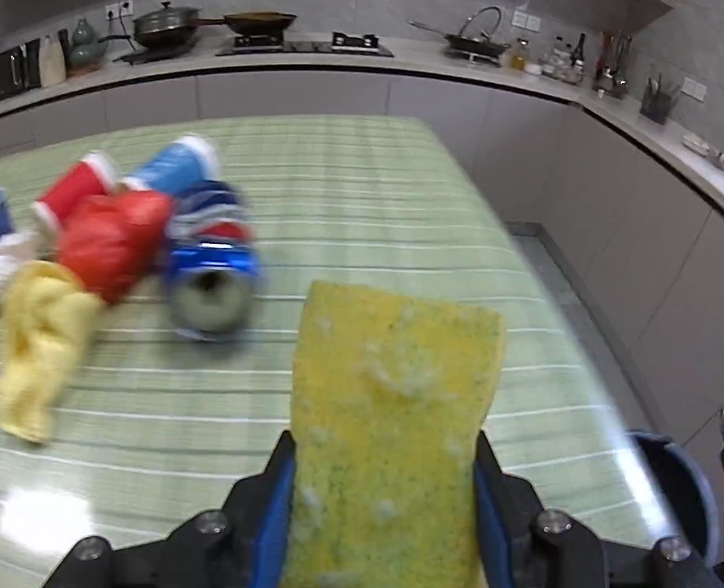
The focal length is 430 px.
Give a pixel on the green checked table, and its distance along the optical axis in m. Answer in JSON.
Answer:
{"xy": [323, 209], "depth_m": 0.384}

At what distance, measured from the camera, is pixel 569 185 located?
1.750m

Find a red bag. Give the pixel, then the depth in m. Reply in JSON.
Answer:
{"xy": [115, 243], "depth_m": 0.256}

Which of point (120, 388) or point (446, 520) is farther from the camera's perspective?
point (120, 388)

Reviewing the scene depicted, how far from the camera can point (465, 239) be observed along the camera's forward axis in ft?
1.180

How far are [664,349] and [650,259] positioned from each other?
12.85 inches

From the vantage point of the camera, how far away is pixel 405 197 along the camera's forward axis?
1.364ft

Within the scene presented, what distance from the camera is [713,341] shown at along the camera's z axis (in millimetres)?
957

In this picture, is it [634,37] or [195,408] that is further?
[634,37]

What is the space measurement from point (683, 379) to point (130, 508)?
4.925ft

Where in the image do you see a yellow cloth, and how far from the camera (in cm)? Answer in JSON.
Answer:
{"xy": [36, 340], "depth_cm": 19.3}

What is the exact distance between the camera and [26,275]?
0.200m

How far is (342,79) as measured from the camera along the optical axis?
1.526 m

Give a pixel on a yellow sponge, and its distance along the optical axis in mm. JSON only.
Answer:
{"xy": [393, 458], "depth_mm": 101}

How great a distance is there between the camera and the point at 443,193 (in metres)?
0.430

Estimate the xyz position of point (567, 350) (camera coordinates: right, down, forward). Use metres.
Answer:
(0.140, 0.037, 0.262)

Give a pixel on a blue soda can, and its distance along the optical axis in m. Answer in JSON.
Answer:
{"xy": [211, 277], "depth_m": 0.221}

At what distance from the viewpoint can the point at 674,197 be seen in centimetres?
111.5

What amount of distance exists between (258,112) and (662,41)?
6.818ft

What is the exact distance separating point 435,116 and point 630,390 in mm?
1353

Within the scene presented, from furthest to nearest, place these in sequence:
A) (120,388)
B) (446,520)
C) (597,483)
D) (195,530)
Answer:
(120,388), (597,483), (446,520), (195,530)

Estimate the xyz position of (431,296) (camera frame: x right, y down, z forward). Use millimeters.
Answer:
(49, 1, 297)
